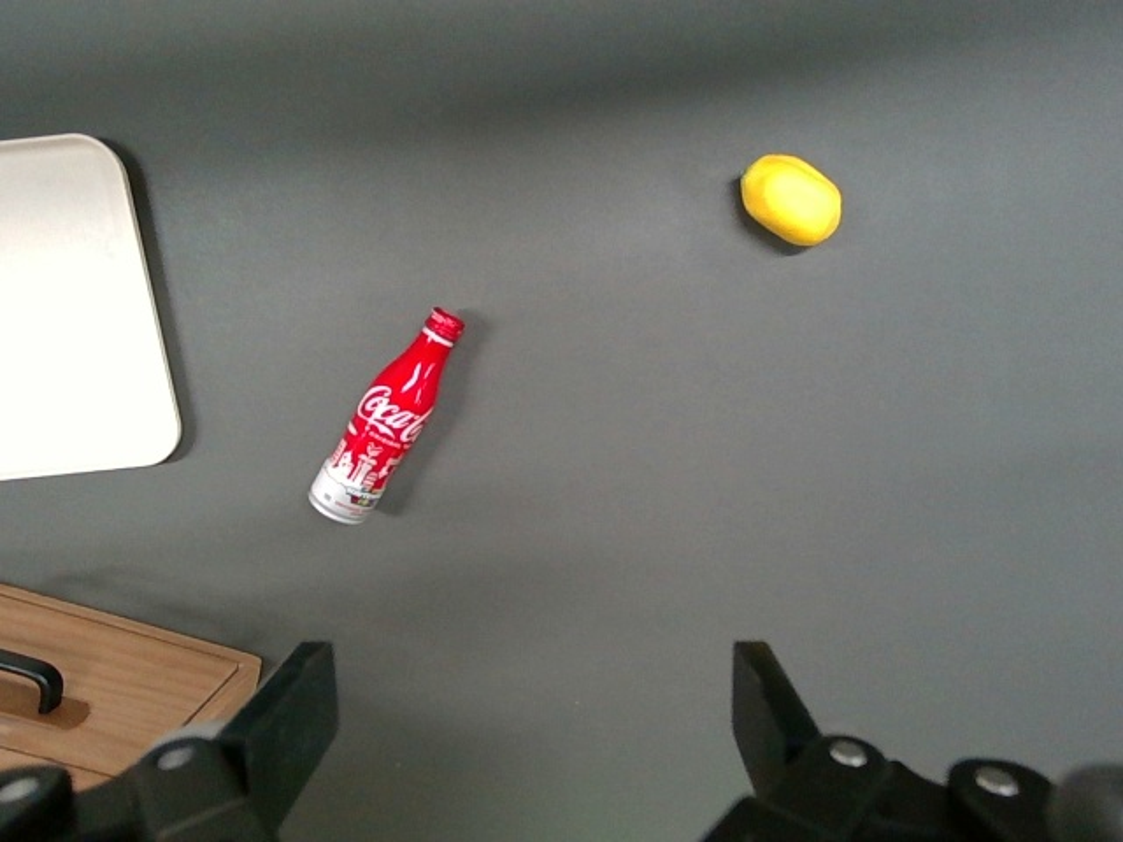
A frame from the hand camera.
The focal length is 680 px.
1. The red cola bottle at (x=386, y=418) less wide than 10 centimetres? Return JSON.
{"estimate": true}
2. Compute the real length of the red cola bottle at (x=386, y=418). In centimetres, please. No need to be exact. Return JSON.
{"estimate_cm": 19}
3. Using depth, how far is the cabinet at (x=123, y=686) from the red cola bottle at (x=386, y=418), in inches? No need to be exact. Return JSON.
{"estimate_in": 12}
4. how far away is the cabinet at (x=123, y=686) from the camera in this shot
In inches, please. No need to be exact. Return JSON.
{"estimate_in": 21}
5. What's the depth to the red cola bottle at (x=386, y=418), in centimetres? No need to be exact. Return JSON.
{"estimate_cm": 53}
